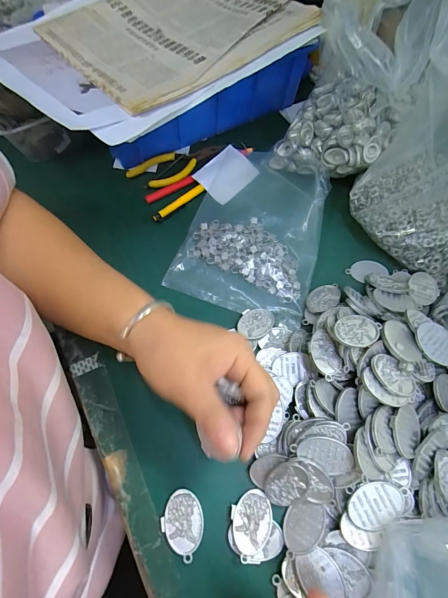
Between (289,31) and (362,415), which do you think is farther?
(289,31)

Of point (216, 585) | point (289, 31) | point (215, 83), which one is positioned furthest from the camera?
point (289, 31)

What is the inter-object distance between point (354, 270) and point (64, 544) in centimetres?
34.9

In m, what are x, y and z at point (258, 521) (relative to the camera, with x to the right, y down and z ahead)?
(0.027, 0.175, 0.247)

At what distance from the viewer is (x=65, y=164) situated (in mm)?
402

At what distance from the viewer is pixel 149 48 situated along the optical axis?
352mm

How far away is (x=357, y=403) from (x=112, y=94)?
36.6cm

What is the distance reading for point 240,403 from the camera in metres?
0.223

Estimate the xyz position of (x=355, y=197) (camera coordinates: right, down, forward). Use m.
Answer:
(0.147, -0.113, 0.352)

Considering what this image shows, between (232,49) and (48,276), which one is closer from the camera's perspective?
(48,276)

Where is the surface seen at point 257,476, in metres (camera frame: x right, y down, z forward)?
(0.028, 0.148, 0.261)

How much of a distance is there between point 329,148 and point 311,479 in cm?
32.6

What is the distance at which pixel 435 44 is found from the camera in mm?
235

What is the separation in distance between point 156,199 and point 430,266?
1.036ft

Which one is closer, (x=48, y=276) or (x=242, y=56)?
(x=48, y=276)

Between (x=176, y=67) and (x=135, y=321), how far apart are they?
0.283 meters

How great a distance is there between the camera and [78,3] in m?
0.392

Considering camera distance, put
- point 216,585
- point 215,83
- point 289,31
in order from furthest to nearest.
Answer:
1. point 289,31
2. point 215,83
3. point 216,585

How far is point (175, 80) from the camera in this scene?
0.322 m

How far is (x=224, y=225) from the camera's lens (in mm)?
361

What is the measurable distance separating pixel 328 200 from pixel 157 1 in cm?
33.1

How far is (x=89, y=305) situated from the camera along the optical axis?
231 millimetres

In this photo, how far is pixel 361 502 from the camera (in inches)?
9.39
